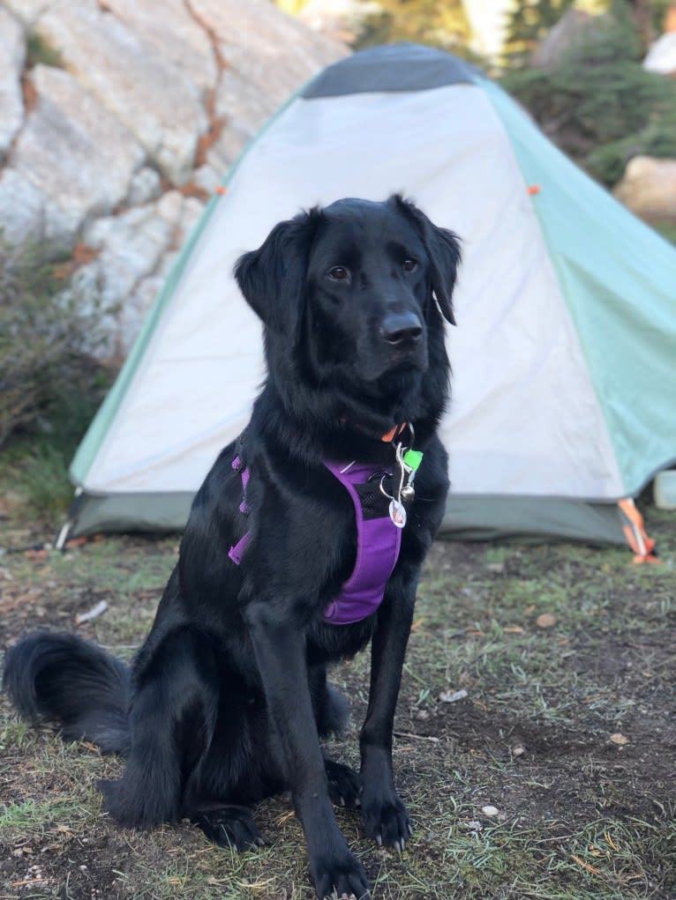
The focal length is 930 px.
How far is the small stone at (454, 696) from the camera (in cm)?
313.3
